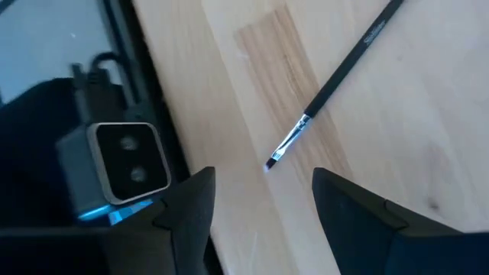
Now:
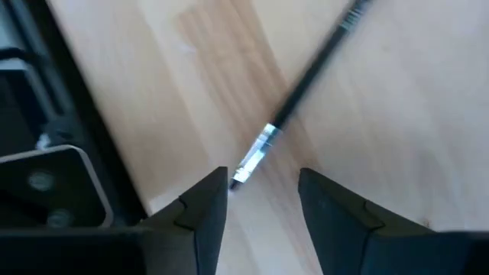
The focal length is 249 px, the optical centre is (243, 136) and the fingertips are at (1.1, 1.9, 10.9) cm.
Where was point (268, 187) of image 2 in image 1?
[298, 165]
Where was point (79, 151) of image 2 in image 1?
[152, 128]
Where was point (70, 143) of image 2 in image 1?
[146, 121]
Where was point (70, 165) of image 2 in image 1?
[146, 137]
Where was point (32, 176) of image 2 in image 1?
[123, 138]
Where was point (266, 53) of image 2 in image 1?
[303, 60]
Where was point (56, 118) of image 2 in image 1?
[134, 106]
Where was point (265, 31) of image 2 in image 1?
[303, 43]
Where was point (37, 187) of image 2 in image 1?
[126, 146]
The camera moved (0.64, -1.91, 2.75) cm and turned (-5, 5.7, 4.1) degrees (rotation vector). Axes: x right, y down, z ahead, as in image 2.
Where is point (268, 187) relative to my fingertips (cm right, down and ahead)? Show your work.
Match in image 1: (298, 165)
Lens distortion: small
Corrected for the turn = (298, 165) rotated by (5, -5.7, -4.1) degrees = (273, 140)
Shift in y = 140 - 187 = -47 px
Pixels from centre = 140 - 136 = 4 px
Depth = (focal length * move down - pixels from centre * move ahead) / shift = (249 * (-1.91) - 4 * 2.75) / (-47) = (-475.59 - 11) / (-47) = -486.59 / (-47) = 10.4 cm
Right of the camera = (x - centre x) * depth / focal length = (268 - 243) * 10.4 / 249 = 1.0 cm
Down from the camera = (y - centre y) * depth / focal length = (187 - 136) * 10.4 / 249 = 2.1 cm
Offset = (right, down, depth) - fingertips = (1.0, 2.1, 10.4) - (1.1, 1.9, 10.9) = (-0.1, 0.2, -0.5) cm
Would the fingertips close on that exact spot? yes
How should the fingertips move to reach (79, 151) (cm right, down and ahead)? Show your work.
Match in image 1: (152, 128)
Lens distortion: small
Corrected for the turn = (152, 128) rotated by (5, -5.7, -4.1) degrees = (121, 113)
Shift in x = 121 - 79 = 42 px
Pixels from centre = 121 - 243 = -122 px
Depth = (focal length * move right - pixels from centre * move ahead) / shift = (249 * 0.64 - (-122) * 2.75) / 42 = (159.36 - (-335.5)) / 42 = 494.86 / 42 = 11.8 cm
Right of the camera = (x - centre x) * depth / focal length = (79 - 243) * 11.8 / 249 = -7.8 cm
Down from the camera = (y - centre y) * depth / focal length = (151 - 136) * 11.8 / 249 = 0.7 cm
Offset = (right, down, depth) - fingertips = (-7.8, 0.7, 11.8) - (1.1, 1.9, 10.9) = (-8.9, -1.2, 0.9) cm
Would the fingertips close on that exact spot? no
